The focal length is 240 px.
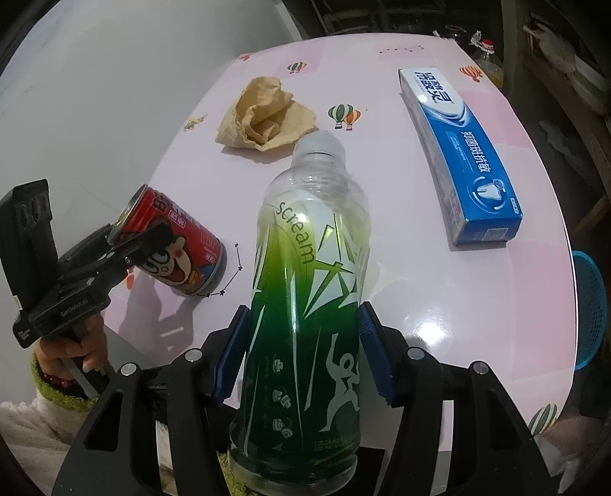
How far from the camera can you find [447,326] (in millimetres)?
122

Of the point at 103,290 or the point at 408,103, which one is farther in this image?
the point at 408,103

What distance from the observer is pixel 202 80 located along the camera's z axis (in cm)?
46.2

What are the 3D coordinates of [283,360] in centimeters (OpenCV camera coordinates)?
(-0.8, 4.6, 9.1)

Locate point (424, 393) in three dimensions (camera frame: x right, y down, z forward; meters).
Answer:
(0.038, 0.044, 0.056)

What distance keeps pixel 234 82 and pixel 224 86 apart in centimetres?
3.5

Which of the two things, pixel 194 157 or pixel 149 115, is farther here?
pixel 149 115

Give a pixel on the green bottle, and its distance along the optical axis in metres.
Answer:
(309, 305), 0.100 metres

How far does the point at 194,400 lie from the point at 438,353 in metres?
0.134

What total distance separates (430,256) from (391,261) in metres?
0.029

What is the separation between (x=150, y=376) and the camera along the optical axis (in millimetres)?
66

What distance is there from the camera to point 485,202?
0.108m

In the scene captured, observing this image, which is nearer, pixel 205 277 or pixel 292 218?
pixel 292 218

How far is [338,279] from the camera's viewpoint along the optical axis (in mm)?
108

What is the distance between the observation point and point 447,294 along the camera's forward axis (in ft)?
0.425

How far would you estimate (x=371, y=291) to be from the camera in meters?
0.151

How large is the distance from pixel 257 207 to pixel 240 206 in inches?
0.91

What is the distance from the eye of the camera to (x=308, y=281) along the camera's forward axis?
0.104 meters
